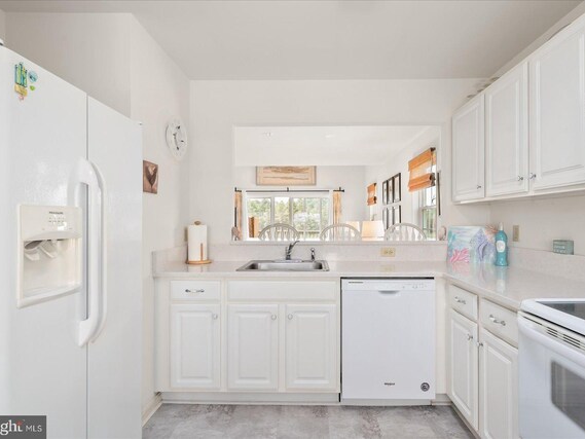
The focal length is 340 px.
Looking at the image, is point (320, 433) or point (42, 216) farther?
point (320, 433)

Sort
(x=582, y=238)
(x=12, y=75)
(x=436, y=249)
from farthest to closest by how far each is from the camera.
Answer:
(x=436, y=249) → (x=582, y=238) → (x=12, y=75)

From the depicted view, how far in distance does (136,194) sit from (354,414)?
1795mm

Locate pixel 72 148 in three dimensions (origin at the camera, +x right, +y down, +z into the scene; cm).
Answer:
(-70, -23, 112)

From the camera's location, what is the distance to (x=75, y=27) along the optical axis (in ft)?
6.49

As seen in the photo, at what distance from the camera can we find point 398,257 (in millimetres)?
2696

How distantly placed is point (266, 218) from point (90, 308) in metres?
6.19

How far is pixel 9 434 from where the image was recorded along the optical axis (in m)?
0.92

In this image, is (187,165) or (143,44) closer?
(143,44)

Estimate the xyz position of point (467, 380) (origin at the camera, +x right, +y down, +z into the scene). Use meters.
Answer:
(0.94, 0.87, 1.80)

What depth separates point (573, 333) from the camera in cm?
94

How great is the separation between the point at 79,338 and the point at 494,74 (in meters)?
3.09

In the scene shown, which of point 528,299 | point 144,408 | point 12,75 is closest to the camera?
point 12,75

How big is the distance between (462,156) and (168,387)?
2.55 meters

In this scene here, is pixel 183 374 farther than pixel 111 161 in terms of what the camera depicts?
Yes

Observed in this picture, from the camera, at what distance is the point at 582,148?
1332mm

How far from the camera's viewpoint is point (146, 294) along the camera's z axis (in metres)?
2.10

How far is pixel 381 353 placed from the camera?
2106 millimetres

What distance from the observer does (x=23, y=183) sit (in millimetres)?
932

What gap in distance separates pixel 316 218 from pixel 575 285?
19.3 ft

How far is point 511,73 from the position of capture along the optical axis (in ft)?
5.97

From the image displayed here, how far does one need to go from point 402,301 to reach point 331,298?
443 millimetres

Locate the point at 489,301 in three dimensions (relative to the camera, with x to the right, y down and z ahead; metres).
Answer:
(0.94, 0.39, 1.59)
